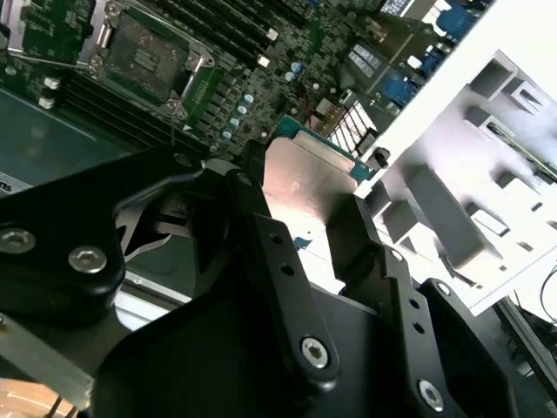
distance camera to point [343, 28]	28.3 centimetres
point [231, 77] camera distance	30.0 centimetres
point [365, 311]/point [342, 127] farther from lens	Point [342, 127]
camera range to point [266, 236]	8.5 centimetres
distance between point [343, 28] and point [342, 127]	8.5 centimetres
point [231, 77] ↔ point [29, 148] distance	17.5 centimetres
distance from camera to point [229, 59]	29.7 centimetres
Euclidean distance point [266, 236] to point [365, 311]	3.2 centimetres
